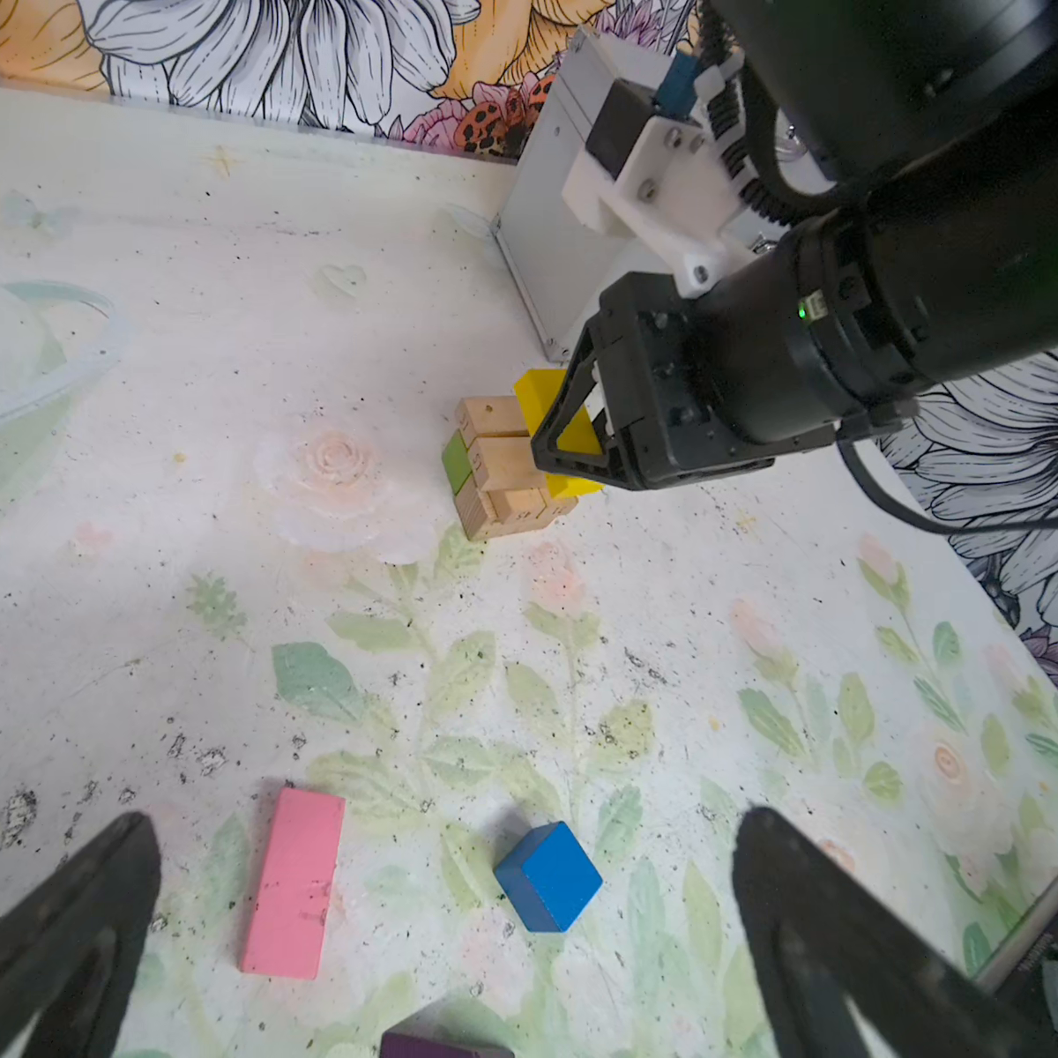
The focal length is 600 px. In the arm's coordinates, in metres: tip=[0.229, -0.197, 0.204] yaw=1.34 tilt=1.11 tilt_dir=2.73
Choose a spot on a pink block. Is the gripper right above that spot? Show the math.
Pink block: at (292, 901)
Where the gripper would land: (286, 918)
Offset right in the image ≈ 0.002 m
Offset up in the image ≈ 0.006 m
Image right, in the arm's axes = (cos(yaw), sin(yaw)) = (cos(1.34), sin(1.34)) = (0.229, 0.973)
Image up, in the arm's axes = (-sin(yaw), cos(yaw)) = (-0.973, 0.229)
Move = offset right * image right + offset up * image up = 0.002 * (0.229, 0.973) + 0.006 * (-0.973, 0.229) = (-0.005, 0.003) m
Target = tip + move = (0.229, -0.197) + (-0.005, 0.003) = (0.224, -0.194) m
Distance to move = sqrt((-0.005)^2 + 0.003^2) = 0.006 m
Lined up (within 0.02 m)? 0.006 < 0.02, so yes
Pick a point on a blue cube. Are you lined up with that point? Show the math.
Blue cube: at (551, 879)
Where the gripper would land: (286, 918)
Offset right in the image ≈ 0.109 m
Offset up in the image ≈ 0.013 m
Image right, in the arm's axes = (cos(yaw), sin(yaw)) = (cos(1.34), sin(1.34)) = (0.229, 0.973)
Image up, in the arm's axes = (-sin(yaw), cos(yaw)) = (-0.973, 0.229)
Move = offset right * image right + offset up * image up = 0.109 * (0.229, 0.973) + 0.013 * (-0.973, 0.229) = (0.012, 0.109) m
Target = tip + move = (0.229, -0.197) + (0.012, 0.109) = (0.241, -0.088) m
Distance to move = sqrt(0.012^2 + 0.109^2) = 0.110 m
Lined up (within 0.02 m)? 0.110 >= 0.02, so no
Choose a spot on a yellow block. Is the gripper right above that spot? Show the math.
Yellow block: at (580, 435)
Where the gripper would land: (286, 918)
Offset right in the image ≈ 0.098 m
Offset up in the image ≈ 0.180 m
Image right, in the arm's axes = (cos(yaw), sin(yaw)) = (cos(1.34), sin(1.34)) = (0.229, 0.973)
Image up, in the arm's axes = (-sin(yaw), cos(yaw)) = (-0.973, 0.229)
Move = offset right * image right + offset up * image up = 0.098 * (0.229, 0.973) + 0.180 * (-0.973, 0.229) = (-0.153, 0.137) m
Target = tip + move = (0.229, -0.197) + (-0.153, 0.137) = (0.076, -0.060) m
Distance to move = sqrt((-0.153)^2 + 0.137^2) = 0.205 m
Lined up (within 0.02 m)? 0.205 >= 0.02, so no
